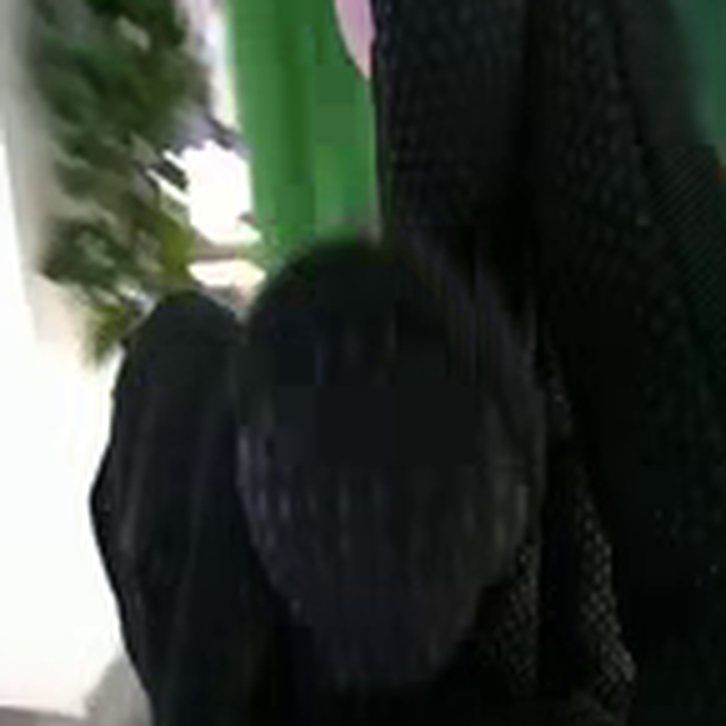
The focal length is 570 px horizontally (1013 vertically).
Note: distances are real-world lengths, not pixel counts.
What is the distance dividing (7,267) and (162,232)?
2.336ft

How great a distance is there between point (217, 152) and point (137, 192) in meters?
0.435

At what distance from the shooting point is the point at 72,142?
3.001 m

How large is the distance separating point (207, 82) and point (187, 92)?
10.8 centimetres

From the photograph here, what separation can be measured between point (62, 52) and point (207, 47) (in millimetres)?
701

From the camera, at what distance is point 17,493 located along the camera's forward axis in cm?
301.5

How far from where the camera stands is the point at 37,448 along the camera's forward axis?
2.977m

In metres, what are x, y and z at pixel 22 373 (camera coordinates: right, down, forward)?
(-1.678, 0.030, 2.900)

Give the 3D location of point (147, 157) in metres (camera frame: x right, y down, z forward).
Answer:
(-1.128, -0.607, 3.068)

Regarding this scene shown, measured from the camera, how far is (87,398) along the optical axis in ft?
9.799

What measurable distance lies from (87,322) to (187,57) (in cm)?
93.2

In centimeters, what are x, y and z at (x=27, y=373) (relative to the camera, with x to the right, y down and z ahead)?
(-165.5, 3.0, 290.2)

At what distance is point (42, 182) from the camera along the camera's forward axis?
2.910 metres

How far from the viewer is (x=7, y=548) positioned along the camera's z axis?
3066 mm

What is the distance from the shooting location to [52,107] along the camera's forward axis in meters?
2.944

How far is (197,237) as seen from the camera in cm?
316.0

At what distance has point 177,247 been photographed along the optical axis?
3.155m
